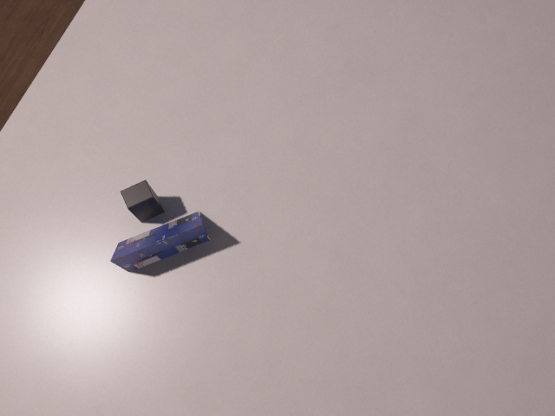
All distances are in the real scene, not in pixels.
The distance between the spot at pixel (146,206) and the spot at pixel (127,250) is 58 mm.
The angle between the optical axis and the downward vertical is 13 degrees.
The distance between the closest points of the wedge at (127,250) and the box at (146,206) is 12 mm.
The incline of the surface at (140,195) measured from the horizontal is 0 degrees.
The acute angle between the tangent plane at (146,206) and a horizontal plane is 90 degrees.
